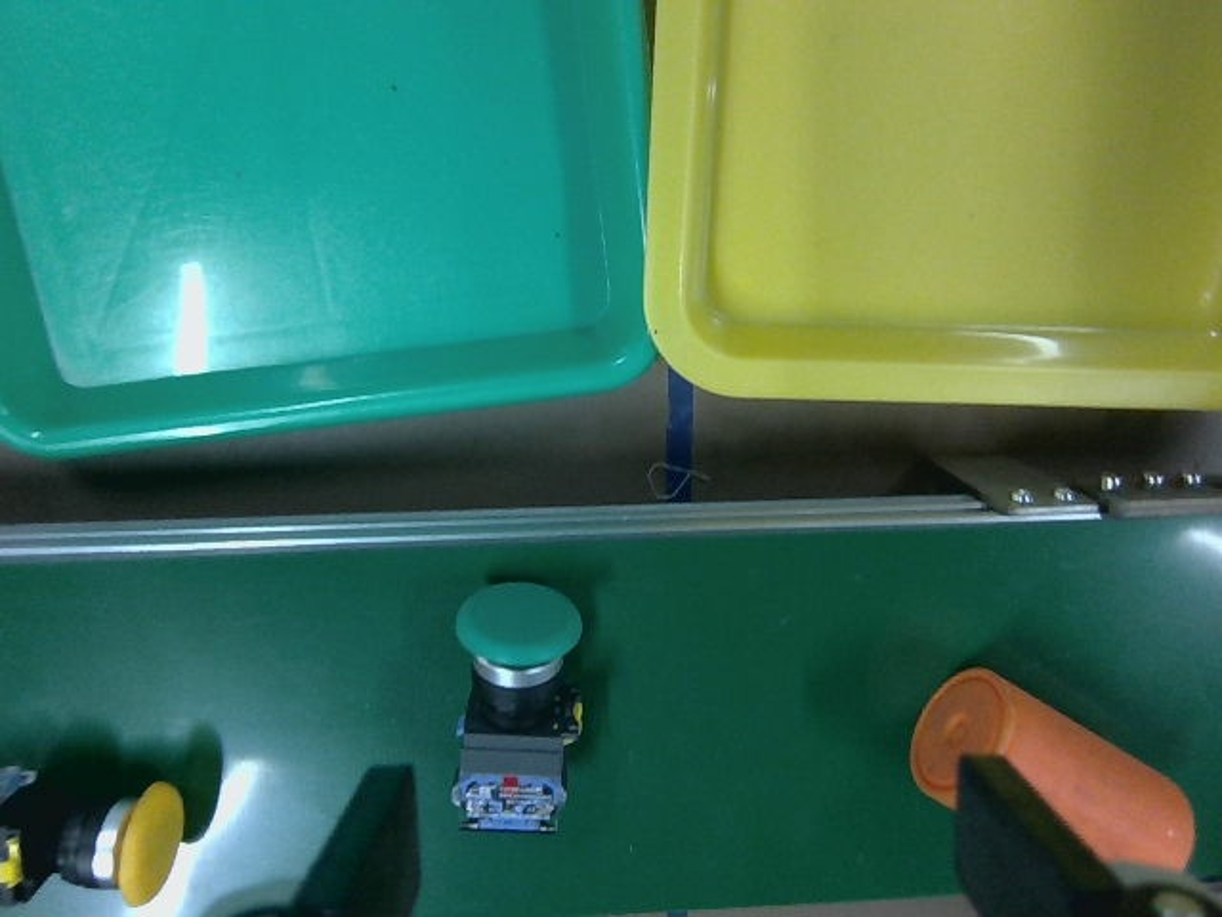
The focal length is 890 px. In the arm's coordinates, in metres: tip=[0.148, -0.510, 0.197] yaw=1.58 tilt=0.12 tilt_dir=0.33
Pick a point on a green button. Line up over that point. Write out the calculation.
Green button: pixel (520, 625)
Spot straight below the gripper: (636, 547)
Offset right in the picture ≈ -0.038 m
Offset up in the picture ≈ -0.020 m
Picture right, in the arm's axes = (cos(yaw), sin(yaw)) = (cos(1.58), sin(1.58)) = (-0.009, 1.000)
Picture up, in the arm's axes = (-sin(yaw), cos(yaw)) = (-1.000, -0.009)
Move = offset right * picture right + offset up * picture up = -0.038 * (-0.009, 1.000) + (-0.020) * (-1.000, -0.009) = (0.020, -0.038) m
Goal = tip + move = (0.148, -0.510) + (0.020, -0.038) = (0.168, -0.548) m
Distance to move = sqrt(0.020^2 + (-0.038)^2) = 0.043 m
Lined up before moving (within 0.02 m)? 0.043 >= 0.02, so no
